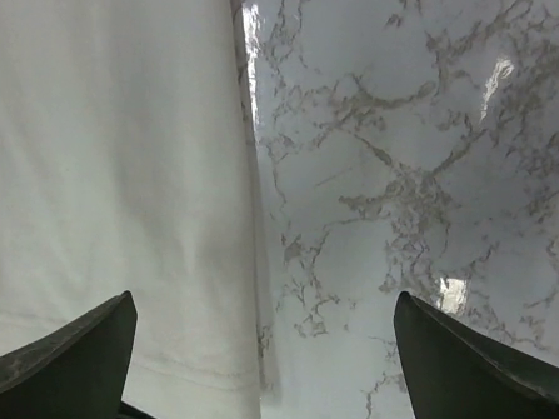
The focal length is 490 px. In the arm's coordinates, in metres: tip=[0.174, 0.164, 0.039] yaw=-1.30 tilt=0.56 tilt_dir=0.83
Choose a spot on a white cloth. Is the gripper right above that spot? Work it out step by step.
White cloth: at (61, 168)
Where the gripper would land: (290, 265)
Offset right in the picture ≈ -0.092 m
Offset up in the picture ≈ 0.031 m
Picture right, in the arm's axes = (cos(yaw), sin(yaw)) = (cos(-1.30), sin(-1.30)) = (0.267, -0.964)
Picture up, in the arm's axes = (-sin(yaw), cos(yaw)) = (0.964, 0.267)
Move = offset right × picture right + offset up × picture up = -0.092 × (0.267, -0.964) + 0.031 × (0.964, 0.267) = (0.005, 0.097) m
Target = tip + move = (0.174, 0.164) + (0.005, 0.097) = (0.179, 0.261) m
Length of the move = √(0.005² + 0.097²) = 0.097 m
Lined up (within 0.02 m)? 0.097 ≥ 0.02, so no
